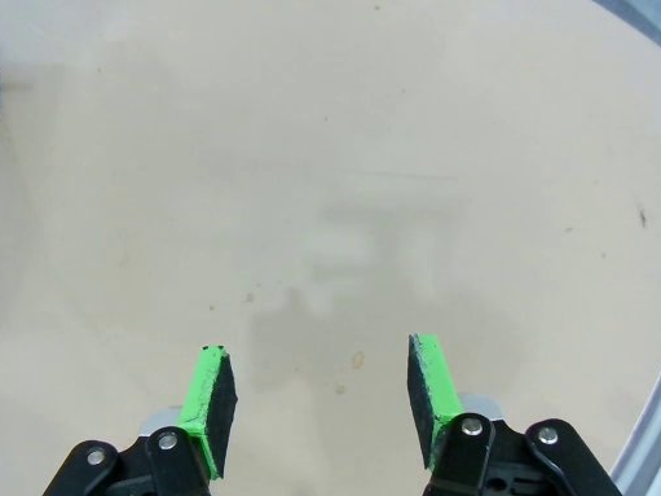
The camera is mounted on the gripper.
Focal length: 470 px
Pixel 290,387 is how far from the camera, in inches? Close to 11.4 in.
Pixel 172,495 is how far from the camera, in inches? Close to 3.0 in.
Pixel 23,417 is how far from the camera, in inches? Close to 10.7 in.
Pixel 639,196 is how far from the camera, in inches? Close to 10.6 in.
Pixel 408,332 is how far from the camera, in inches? Close to 10.9 in.
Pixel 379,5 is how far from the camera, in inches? Close to 11.2 in.
